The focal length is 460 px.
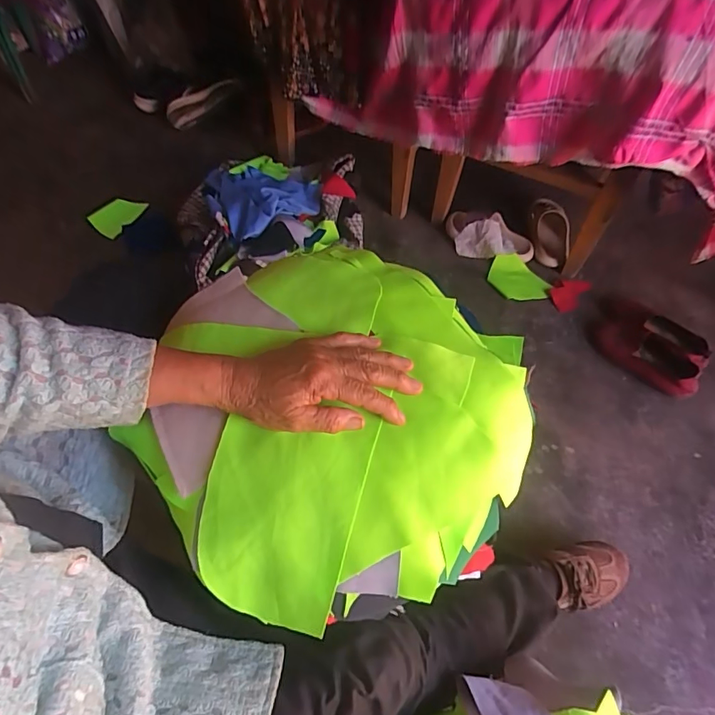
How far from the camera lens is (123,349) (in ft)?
1.20

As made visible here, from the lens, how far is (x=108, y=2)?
154.8 cm

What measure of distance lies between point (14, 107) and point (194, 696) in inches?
72.16

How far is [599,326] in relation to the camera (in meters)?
1.01

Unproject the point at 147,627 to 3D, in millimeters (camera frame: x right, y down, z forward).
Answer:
(-180, 231, 397)

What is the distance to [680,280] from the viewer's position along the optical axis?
104.2cm

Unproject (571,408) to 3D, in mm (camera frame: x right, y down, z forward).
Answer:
(435, 104, 945)

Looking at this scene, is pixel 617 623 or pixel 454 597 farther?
pixel 617 623

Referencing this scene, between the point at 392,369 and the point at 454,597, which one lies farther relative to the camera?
the point at 454,597

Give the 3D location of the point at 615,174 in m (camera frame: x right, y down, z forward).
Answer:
(0.494, -0.350, 0.889)

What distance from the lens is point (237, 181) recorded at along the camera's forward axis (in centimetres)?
117.2

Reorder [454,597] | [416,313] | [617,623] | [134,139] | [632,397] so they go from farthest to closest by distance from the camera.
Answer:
[134,139]
[632,397]
[617,623]
[454,597]
[416,313]

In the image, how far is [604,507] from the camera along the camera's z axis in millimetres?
847

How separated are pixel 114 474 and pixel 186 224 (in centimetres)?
80.3

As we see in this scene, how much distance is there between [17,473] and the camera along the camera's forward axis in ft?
1.33

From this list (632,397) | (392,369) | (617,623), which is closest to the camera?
(392,369)

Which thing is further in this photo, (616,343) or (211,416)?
(616,343)

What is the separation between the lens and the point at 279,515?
375 mm

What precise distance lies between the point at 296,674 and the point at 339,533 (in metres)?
0.15

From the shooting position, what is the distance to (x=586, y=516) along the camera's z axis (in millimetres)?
837

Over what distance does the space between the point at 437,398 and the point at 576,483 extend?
1.988 feet

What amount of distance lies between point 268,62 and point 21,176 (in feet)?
2.41

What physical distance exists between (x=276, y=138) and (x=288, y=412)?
43.42 inches
